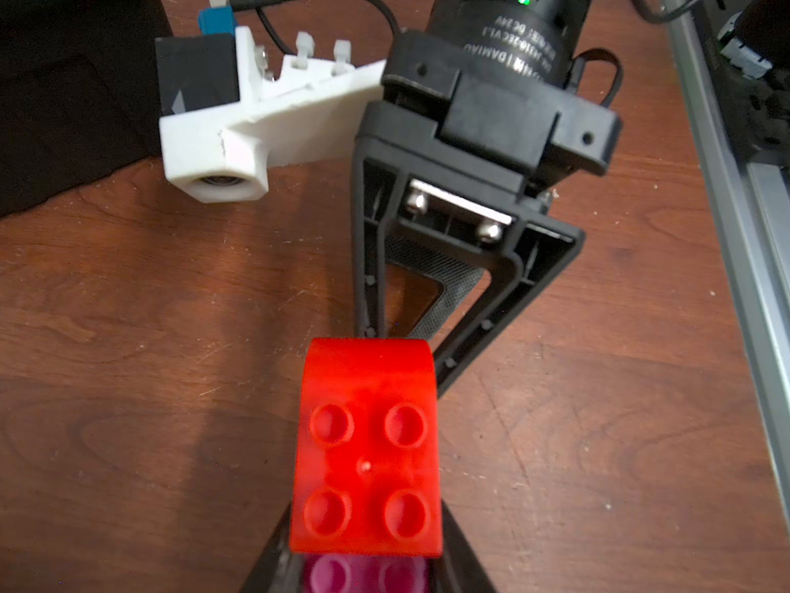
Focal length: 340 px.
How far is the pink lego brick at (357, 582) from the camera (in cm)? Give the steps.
Real span ≈ 2.5 cm
Edges: (303, 582), (427, 582)
Span in the image = 427 - 303 = 124 px
Distance from the camera = focal length * real span / span in the image = 340 * 2.5 / 124 = 6.9 cm
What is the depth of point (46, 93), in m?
0.161
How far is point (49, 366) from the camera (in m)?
0.179
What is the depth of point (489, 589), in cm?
6.3
